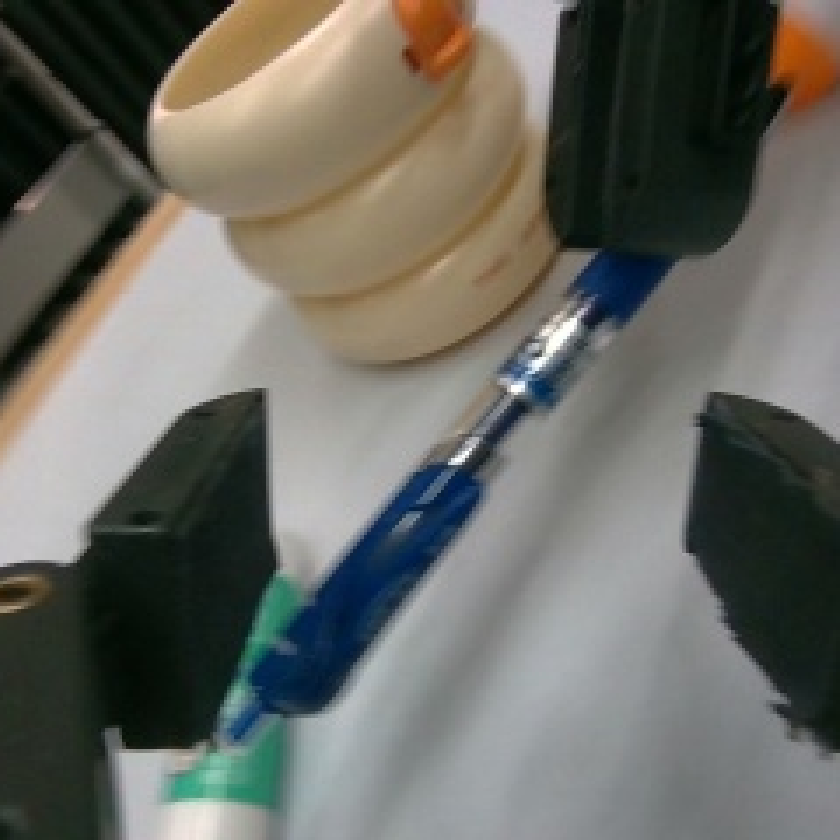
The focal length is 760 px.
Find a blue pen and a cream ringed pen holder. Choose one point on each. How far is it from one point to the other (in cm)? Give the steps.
Blue pen: at (302, 673), depth ≈ 11.9 cm
Cream ringed pen holder: at (344, 134), depth ≈ 18.5 cm
Gap across the image ≈ 10.9 cm
Depth gap = 18.5 − 11.9 = 6.6 cm
Total distance = √(gap across the image² + depth gap²) = √(10.9² + 6.6²) = 12.7 cm
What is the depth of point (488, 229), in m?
0.216
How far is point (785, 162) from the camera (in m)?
0.214
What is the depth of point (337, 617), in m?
0.121
